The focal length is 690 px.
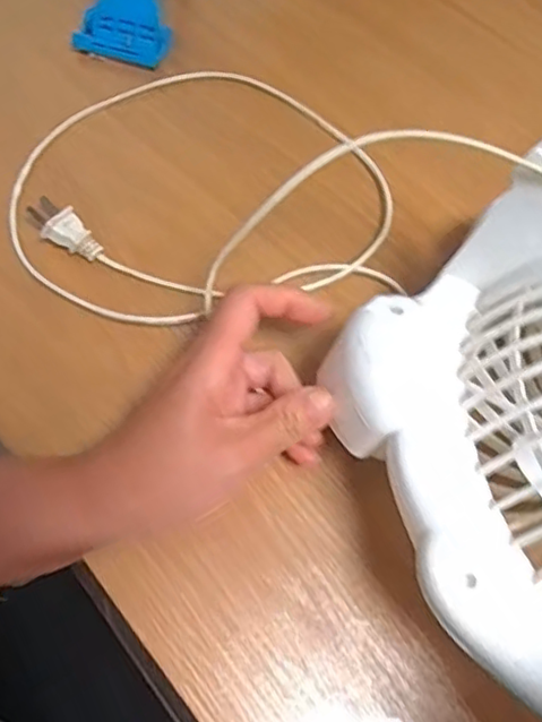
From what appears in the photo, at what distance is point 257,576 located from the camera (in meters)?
0.356

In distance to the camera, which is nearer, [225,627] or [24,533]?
[24,533]

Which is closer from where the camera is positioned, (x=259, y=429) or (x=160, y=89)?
(x=259, y=429)

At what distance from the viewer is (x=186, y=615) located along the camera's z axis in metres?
0.348

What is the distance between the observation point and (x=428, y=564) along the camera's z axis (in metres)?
0.280

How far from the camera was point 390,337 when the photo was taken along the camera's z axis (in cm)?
30.7

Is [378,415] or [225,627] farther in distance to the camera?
[225,627]

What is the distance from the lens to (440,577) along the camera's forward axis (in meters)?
0.276

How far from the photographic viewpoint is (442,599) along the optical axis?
0.276m

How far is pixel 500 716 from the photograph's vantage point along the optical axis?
344mm

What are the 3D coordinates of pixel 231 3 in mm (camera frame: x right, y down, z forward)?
(-33, -297, 535)

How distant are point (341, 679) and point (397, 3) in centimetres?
48.3

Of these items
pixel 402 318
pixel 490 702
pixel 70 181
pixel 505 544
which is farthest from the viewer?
pixel 70 181

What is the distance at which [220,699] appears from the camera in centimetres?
33.8

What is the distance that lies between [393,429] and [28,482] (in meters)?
0.161

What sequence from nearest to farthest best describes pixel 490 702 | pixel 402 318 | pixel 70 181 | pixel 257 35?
pixel 402 318
pixel 490 702
pixel 70 181
pixel 257 35

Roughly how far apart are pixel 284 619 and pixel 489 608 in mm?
113

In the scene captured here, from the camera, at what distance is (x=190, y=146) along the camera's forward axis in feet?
1.485

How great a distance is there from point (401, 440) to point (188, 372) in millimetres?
95

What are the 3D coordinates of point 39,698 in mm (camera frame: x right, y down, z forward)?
(-148, 209, 477)

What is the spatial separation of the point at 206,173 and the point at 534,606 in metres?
0.311

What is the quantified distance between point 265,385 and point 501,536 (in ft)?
0.441

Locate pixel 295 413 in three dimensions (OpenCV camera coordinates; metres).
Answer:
(0.011, 0.022, 0.320)
